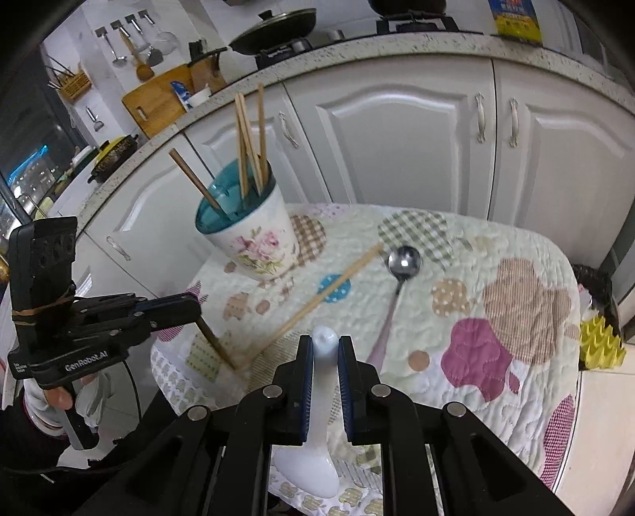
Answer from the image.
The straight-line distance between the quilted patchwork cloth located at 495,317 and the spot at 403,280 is 11.6 centimeters.
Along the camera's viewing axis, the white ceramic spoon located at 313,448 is 12.5 centimeters out.
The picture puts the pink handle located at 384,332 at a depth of 24.3 centimeters.
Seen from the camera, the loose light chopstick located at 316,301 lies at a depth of 29.5 centimeters.
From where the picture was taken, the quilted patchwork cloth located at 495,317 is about 20.5 centimeters away.
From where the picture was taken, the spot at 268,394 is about 7.7 centimeters away.
